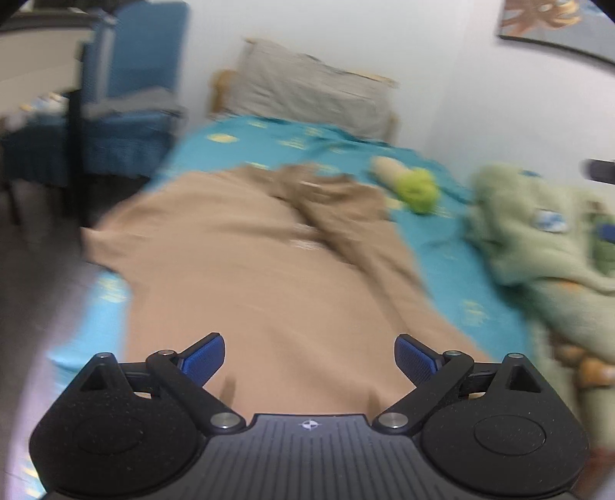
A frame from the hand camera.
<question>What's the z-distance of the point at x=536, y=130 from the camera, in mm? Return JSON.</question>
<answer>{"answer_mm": 709}</answer>
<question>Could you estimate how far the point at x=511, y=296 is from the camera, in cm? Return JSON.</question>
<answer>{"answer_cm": 45.4}</answer>
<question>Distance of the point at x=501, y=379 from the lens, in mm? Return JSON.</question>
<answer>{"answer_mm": 72}</answer>
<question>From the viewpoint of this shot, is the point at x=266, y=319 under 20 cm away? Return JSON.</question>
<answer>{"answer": false}</answer>
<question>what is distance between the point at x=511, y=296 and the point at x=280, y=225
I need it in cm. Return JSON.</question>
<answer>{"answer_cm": 45.2}</answer>
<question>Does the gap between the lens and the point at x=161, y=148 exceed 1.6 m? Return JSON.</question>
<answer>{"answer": false}</answer>
